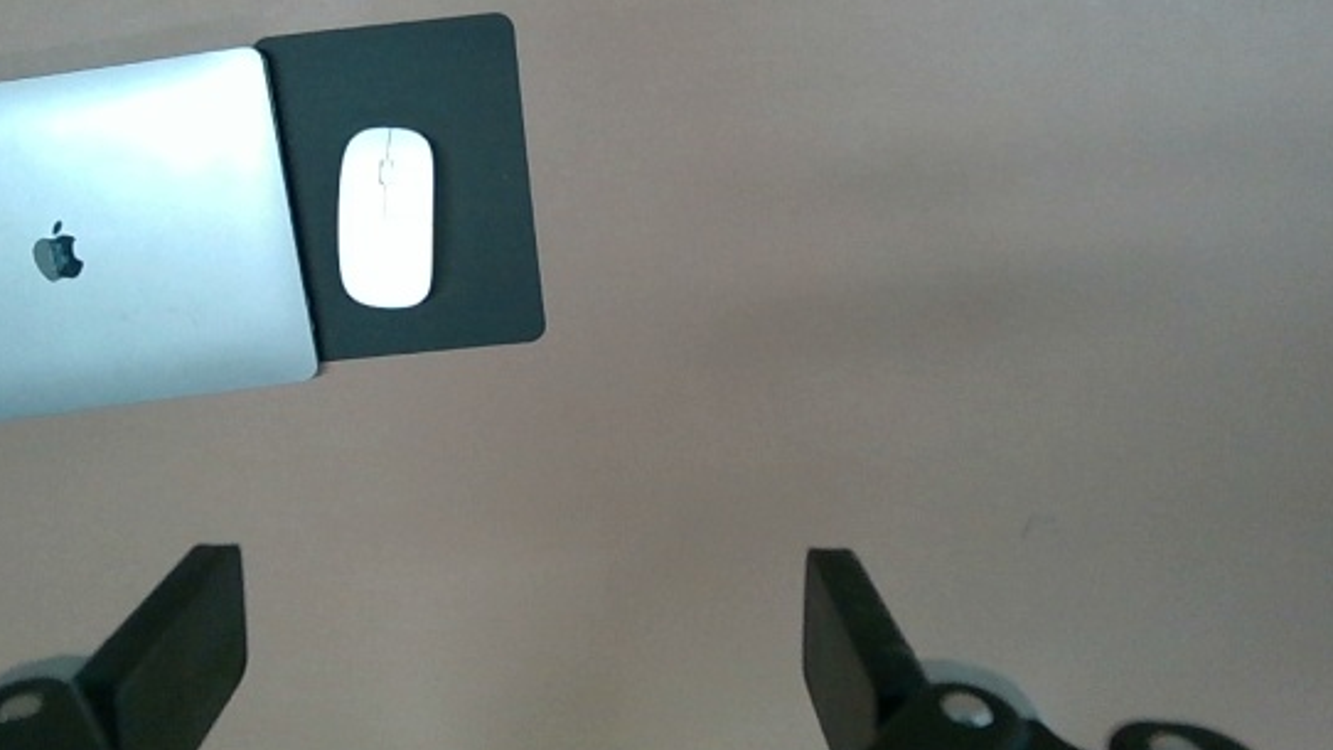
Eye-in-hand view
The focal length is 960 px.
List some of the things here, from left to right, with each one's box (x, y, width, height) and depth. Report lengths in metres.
- black mouse pad: [256, 15, 290, 346], 0.589 m
- white computer mouse: [337, 125, 98, 185], 0.580 m

